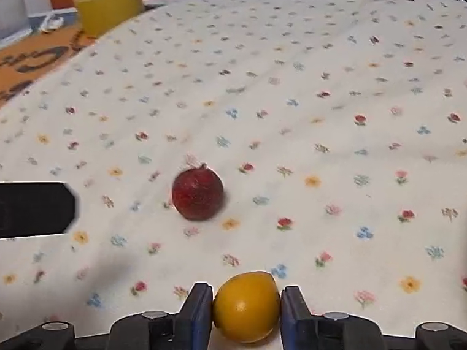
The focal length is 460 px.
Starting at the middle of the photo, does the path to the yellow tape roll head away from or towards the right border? away from
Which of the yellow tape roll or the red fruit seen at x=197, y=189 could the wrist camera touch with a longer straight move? the yellow tape roll
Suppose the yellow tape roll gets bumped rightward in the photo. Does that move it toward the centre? yes
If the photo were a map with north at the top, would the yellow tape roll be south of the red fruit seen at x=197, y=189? no
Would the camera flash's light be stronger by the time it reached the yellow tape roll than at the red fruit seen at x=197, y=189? no
